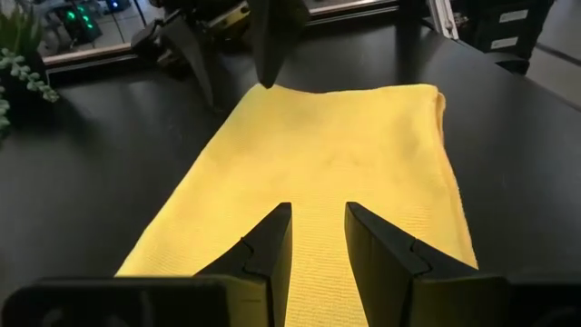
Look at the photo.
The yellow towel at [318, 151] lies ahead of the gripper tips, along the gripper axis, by 0.135 meters.
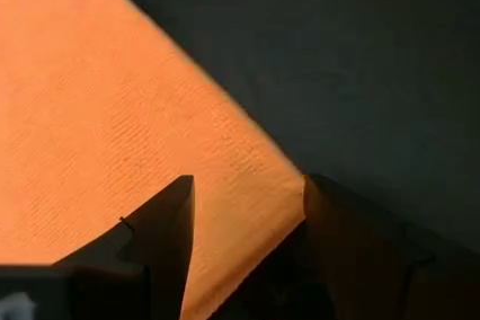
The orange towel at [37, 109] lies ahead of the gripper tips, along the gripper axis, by 0.059 meters.
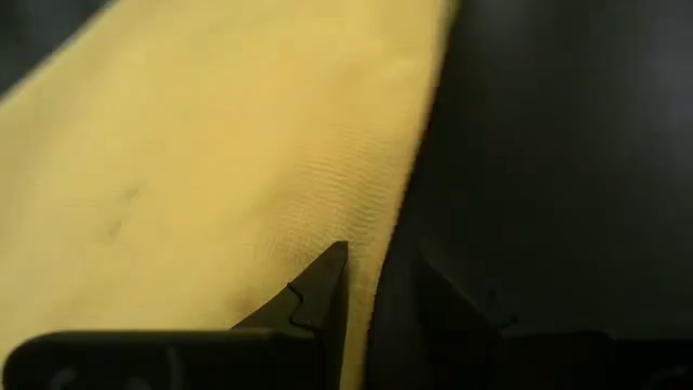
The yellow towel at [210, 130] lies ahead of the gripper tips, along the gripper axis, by 0.040 meters.
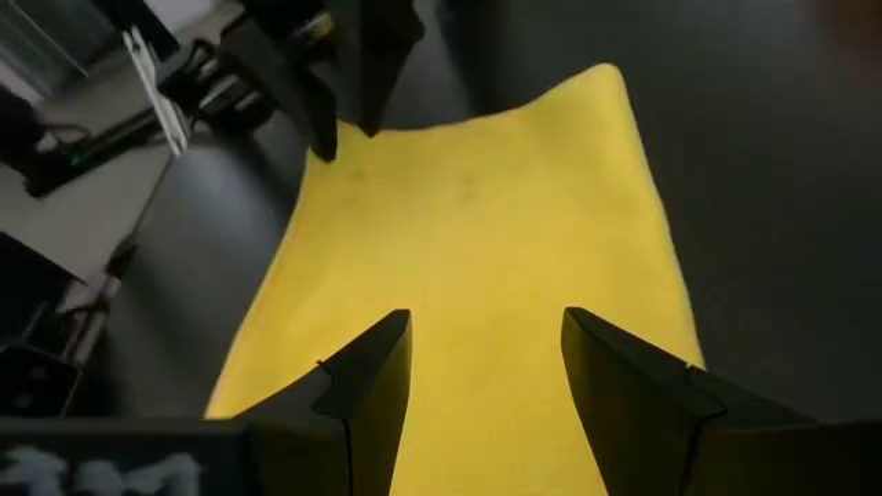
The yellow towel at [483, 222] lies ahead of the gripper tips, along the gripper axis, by 0.123 meters.
